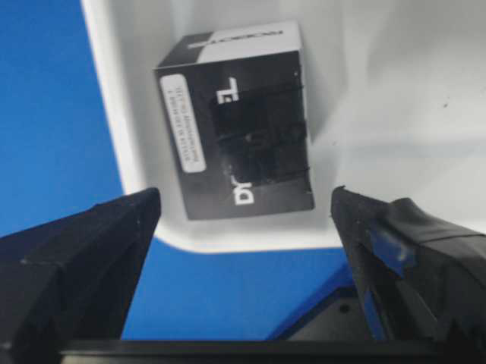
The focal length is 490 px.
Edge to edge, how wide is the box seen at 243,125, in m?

approximately 0.045 metres

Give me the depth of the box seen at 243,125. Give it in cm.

approximately 16.1 centimetres

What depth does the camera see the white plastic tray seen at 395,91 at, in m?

approximately 0.211 metres

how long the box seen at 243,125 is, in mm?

approximately 74 millimetres

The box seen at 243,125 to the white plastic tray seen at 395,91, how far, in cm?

approximately 8.5 centimetres

